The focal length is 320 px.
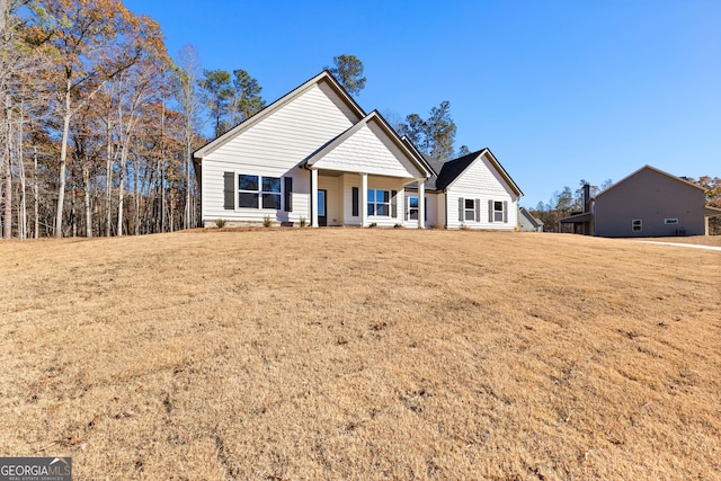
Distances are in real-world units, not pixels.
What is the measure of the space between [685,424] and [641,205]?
3711cm

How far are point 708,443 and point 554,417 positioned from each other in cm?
108

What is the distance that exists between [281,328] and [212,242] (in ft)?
20.3

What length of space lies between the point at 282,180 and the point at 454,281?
10494 mm

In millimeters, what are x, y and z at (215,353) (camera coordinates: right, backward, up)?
(-1581, -3520, -1231)

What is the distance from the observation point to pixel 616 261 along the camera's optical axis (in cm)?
895

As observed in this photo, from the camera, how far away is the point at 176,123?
27.0 meters

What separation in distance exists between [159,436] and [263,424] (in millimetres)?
752

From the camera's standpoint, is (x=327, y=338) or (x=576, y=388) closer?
(x=576, y=388)

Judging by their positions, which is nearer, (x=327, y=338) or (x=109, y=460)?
(x=109, y=460)

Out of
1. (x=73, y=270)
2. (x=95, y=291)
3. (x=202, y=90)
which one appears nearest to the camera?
(x=95, y=291)

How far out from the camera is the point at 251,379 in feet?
10.1

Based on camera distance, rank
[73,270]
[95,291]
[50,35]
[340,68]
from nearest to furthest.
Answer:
[95,291] < [73,270] < [50,35] < [340,68]

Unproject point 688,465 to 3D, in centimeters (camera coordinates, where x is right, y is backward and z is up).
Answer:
(230, -225, -158)

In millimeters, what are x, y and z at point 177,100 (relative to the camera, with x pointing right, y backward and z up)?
(-14791, -26031, 11286)

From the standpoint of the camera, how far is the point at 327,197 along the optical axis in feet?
52.5

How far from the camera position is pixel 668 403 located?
2.88 m

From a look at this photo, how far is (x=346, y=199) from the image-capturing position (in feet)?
51.9

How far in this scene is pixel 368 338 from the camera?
390 centimetres

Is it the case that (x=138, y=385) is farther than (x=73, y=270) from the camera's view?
No

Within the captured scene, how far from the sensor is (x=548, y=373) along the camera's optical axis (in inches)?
129

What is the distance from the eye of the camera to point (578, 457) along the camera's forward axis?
229cm

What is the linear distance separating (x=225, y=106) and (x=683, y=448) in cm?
3792
